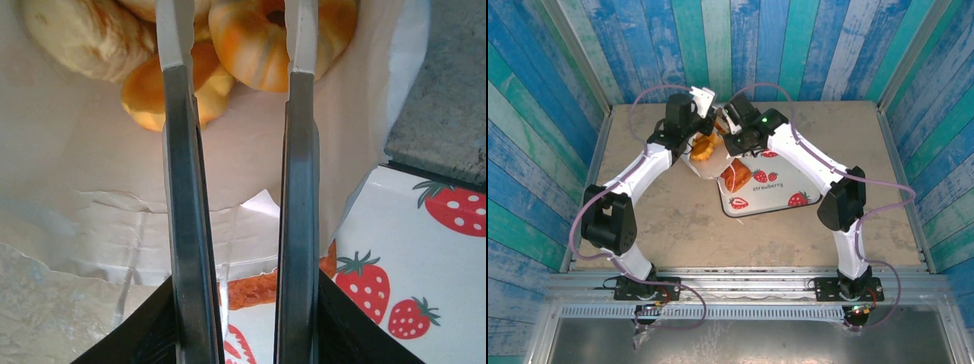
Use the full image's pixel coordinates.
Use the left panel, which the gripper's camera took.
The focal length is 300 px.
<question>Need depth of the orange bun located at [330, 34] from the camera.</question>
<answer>17.3 centimeters.</answer>
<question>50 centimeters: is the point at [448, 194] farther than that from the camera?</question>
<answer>No.</answer>
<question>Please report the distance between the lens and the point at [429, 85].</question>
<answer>27.0 centimeters.</answer>
